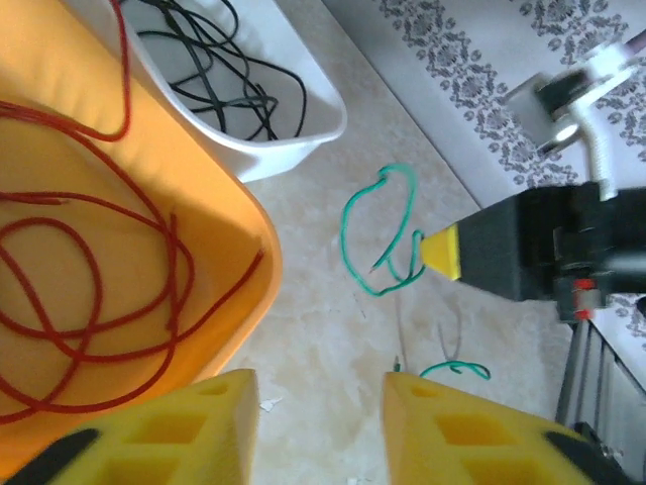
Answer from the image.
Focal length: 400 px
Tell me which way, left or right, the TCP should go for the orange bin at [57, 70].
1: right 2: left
2
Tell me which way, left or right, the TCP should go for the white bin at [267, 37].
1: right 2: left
2
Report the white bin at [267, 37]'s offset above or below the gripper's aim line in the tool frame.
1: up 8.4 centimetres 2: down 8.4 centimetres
1
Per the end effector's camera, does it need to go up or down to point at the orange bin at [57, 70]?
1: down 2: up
2
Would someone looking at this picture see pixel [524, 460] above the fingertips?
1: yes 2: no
2
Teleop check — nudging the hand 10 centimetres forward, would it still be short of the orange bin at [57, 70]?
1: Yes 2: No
1
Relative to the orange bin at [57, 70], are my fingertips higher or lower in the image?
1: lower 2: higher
1
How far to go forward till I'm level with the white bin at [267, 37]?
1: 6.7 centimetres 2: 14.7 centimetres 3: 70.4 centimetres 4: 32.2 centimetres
4
